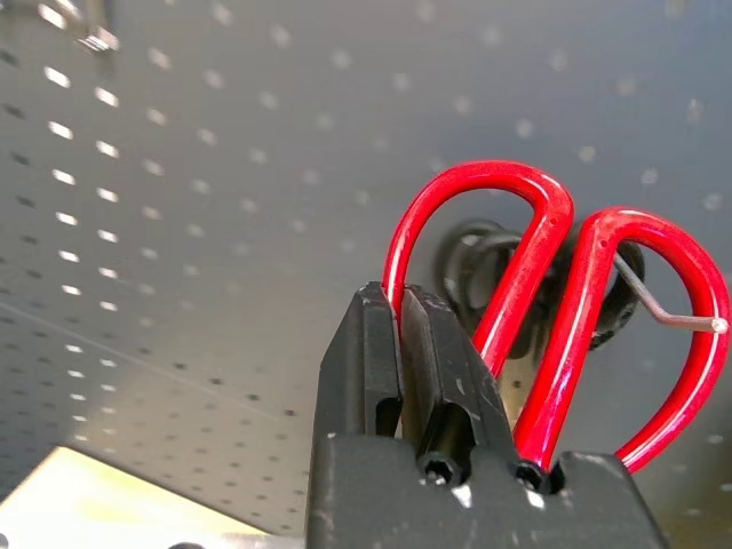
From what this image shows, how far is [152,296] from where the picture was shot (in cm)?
24.8

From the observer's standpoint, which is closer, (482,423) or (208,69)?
(482,423)

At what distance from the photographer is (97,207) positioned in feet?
0.735

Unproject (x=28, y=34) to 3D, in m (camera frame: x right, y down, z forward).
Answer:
(-0.138, -0.102, 0.184)

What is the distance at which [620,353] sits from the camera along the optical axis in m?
0.190

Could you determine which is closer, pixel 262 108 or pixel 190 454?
pixel 262 108

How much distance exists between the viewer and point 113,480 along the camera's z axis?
344 mm

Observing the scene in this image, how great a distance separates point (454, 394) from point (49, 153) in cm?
23.0

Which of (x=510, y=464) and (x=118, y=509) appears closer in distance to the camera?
(x=510, y=464)

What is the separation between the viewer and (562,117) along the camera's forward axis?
15.3 centimetres

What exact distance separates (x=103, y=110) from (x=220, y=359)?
0.141m

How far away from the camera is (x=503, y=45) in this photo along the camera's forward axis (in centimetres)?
14.6

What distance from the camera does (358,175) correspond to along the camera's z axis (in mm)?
182

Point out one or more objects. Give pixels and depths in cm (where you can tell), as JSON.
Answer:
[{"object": "scissors", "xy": [524, 277], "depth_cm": 10.7}, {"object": "metal hook", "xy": [675, 317]}]

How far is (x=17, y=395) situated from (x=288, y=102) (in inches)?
12.79

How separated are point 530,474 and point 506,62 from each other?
13.4 cm

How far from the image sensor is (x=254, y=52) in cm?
16.6

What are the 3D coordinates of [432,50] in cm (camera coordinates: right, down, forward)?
(2.4, -7.9, 15.2)
